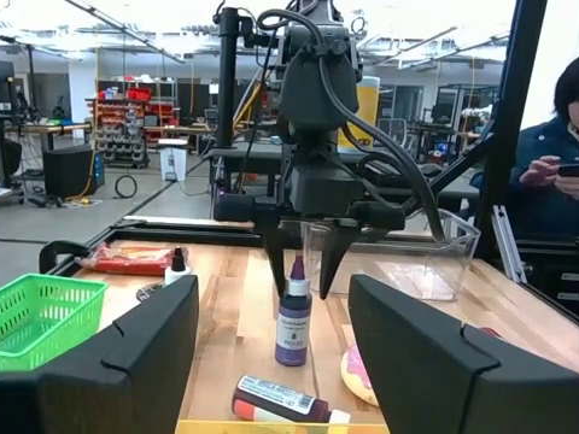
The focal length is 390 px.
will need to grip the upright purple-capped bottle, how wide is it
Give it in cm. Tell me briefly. Approximately 3.2cm.
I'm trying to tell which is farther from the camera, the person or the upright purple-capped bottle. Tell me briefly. My answer is the person.
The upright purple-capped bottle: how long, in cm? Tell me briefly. I'd guess 12.0cm.
